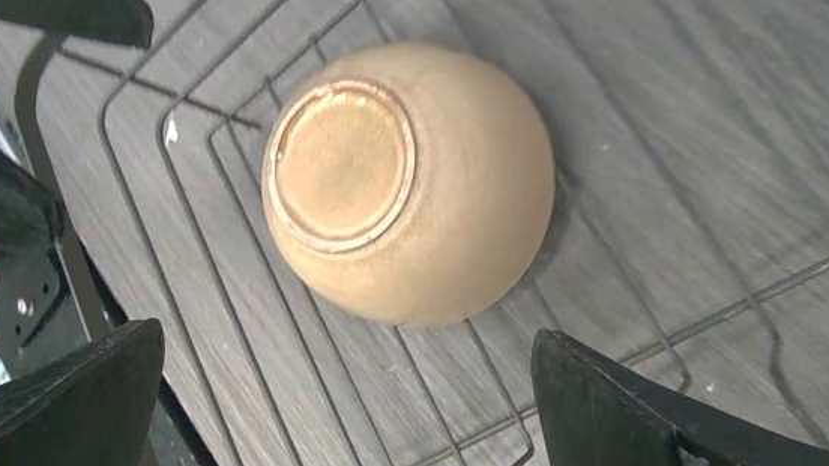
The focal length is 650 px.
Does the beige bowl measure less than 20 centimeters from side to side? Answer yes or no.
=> Yes
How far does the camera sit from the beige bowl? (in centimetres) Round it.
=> 20 centimeters
